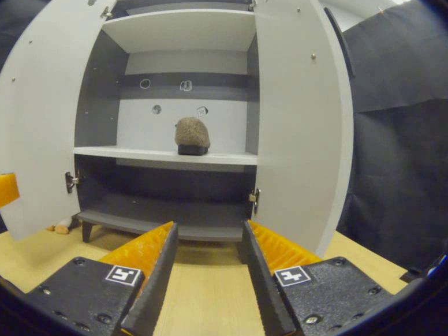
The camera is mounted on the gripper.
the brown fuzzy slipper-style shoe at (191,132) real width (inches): 2.7
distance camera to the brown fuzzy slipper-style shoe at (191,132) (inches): 14.3
